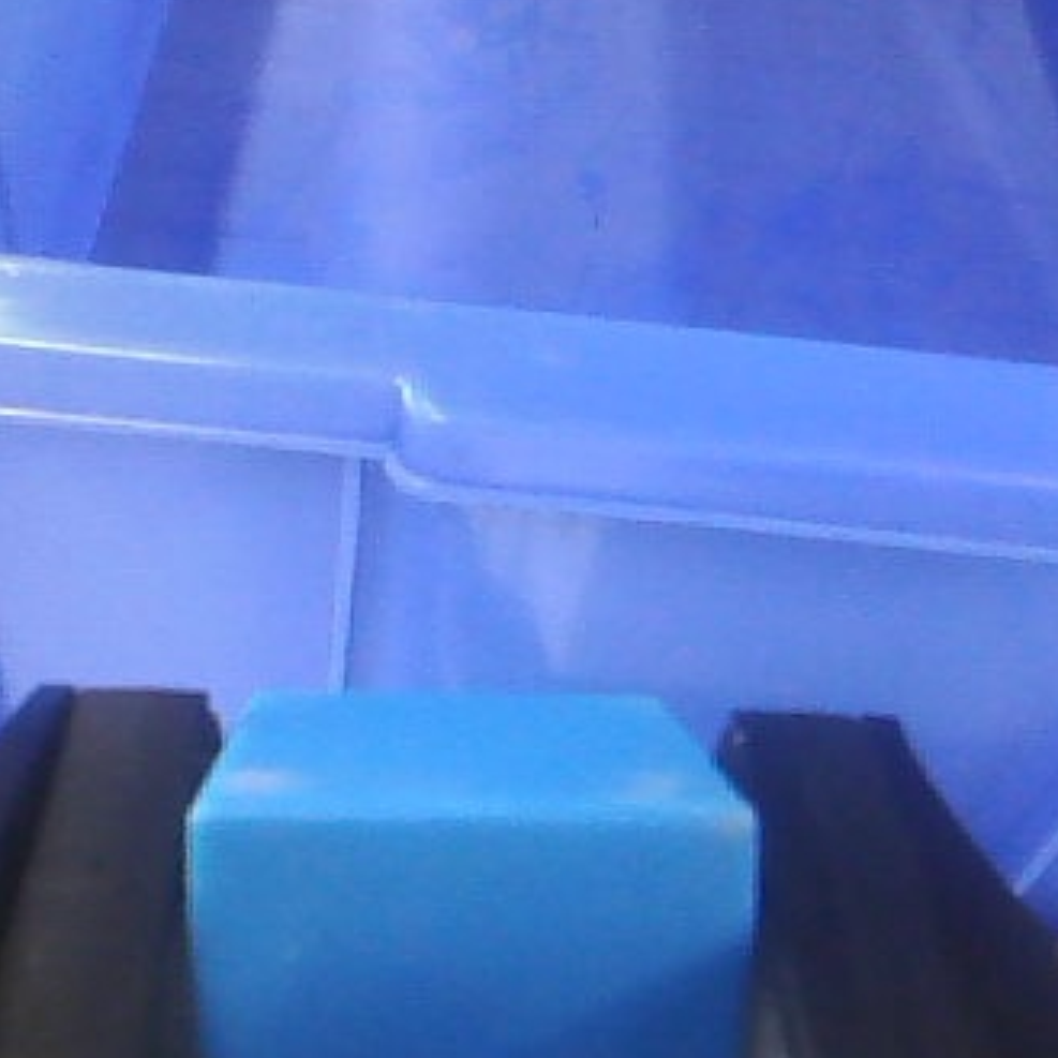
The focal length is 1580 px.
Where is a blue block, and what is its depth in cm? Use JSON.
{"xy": [474, 911], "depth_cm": 9.3}
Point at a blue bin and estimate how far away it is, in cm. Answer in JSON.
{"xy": [853, 239], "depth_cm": 50.4}
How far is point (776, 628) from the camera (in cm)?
25.6
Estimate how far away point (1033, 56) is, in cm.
57.5
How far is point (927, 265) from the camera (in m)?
0.498
